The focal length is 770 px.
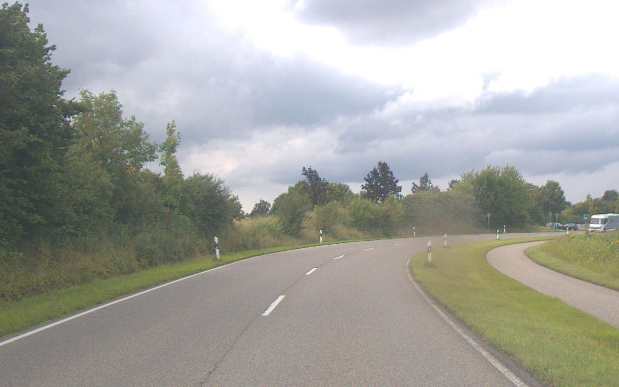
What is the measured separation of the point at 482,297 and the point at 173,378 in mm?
11228

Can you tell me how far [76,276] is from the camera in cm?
2108

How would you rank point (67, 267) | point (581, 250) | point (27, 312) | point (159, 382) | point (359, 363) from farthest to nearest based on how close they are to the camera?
point (581, 250), point (67, 267), point (27, 312), point (359, 363), point (159, 382)

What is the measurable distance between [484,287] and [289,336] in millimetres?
11527

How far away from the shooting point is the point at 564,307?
16653 millimetres

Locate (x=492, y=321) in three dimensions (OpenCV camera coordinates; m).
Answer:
(3.06, 2.05, 12.66)

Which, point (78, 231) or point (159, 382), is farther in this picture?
point (78, 231)

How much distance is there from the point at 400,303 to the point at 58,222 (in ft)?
39.6

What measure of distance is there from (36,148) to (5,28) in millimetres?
3814

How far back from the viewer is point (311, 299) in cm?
1702

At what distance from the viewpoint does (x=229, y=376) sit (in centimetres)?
819

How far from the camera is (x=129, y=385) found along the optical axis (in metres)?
7.76

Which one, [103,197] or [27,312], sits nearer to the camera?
[27,312]

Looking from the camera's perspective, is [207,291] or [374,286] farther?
[374,286]

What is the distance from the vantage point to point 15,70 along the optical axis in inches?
706

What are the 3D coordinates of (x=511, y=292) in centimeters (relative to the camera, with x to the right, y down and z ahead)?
(538, 253, 2020)

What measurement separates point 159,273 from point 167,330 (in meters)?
13.9

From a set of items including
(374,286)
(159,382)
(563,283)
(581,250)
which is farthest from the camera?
(581,250)

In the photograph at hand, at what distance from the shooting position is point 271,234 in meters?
53.6

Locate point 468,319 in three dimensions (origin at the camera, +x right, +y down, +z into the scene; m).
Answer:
(2.74, 2.06, 13.06)

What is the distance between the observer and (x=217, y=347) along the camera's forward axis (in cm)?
1011

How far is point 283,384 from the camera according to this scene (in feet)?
25.5

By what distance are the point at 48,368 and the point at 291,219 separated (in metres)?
51.7
